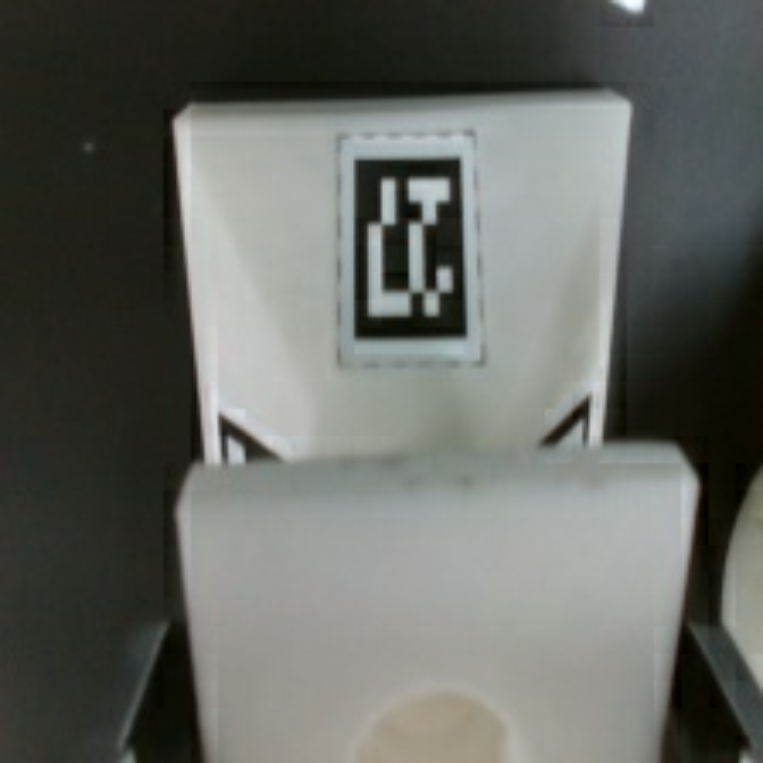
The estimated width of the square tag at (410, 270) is 2.4 cm.
